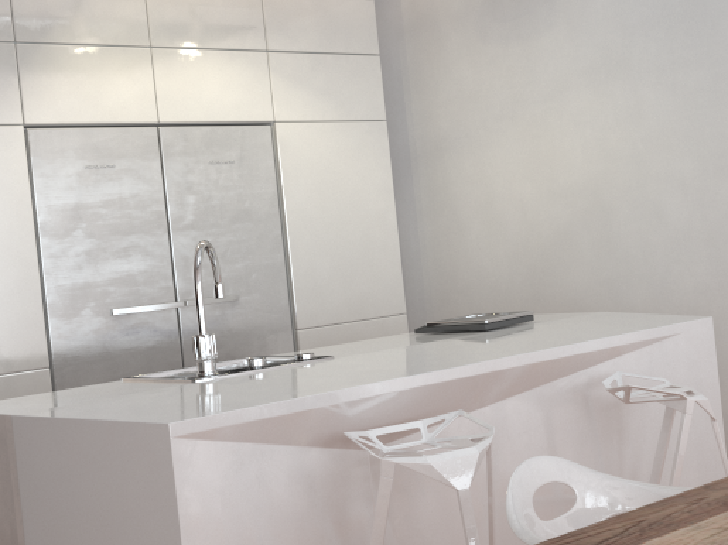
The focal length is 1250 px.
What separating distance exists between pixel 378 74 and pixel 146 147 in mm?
1279

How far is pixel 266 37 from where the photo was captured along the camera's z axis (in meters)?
5.51

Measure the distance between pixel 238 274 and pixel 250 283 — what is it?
7 centimetres

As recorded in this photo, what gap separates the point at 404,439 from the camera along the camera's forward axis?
3518mm

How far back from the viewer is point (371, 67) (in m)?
5.87

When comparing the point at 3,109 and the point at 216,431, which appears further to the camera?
the point at 3,109

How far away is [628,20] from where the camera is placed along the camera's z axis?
5053 millimetres

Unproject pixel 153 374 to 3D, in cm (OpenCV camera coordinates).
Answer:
(-65, 32, 399)

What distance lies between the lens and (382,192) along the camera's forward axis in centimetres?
587

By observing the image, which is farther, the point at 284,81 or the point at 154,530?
the point at 284,81

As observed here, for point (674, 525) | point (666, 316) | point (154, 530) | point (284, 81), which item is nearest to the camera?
point (674, 525)

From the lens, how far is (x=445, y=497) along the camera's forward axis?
11.8 feet

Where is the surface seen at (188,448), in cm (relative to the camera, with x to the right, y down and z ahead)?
(-41, 41, 299)

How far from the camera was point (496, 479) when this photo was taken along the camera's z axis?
3.69 metres

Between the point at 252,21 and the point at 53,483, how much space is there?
9.23ft

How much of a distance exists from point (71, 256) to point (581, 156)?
2132 millimetres

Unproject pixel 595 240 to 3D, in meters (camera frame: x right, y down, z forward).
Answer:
(0.99, -0.14, 5.30)

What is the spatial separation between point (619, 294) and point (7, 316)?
243 centimetres

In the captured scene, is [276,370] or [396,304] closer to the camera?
[276,370]

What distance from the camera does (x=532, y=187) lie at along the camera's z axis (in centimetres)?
556

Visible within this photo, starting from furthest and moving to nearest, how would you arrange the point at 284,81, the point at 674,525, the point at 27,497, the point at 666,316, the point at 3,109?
1. the point at 284,81
2. the point at 3,109
3. the point at 666,316
4. the point at 27,497
5. the point at 674,525

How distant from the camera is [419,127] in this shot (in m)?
6.12

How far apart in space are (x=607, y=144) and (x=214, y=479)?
276 centimetres
